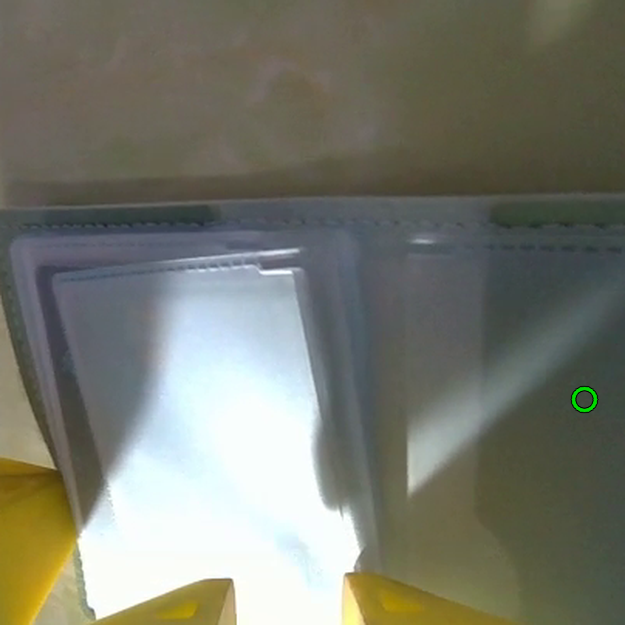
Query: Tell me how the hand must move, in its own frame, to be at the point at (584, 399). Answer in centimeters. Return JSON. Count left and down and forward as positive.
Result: {"left_cm": -3.6, "down_cm": -3.8, "forward_cm": -0.4}
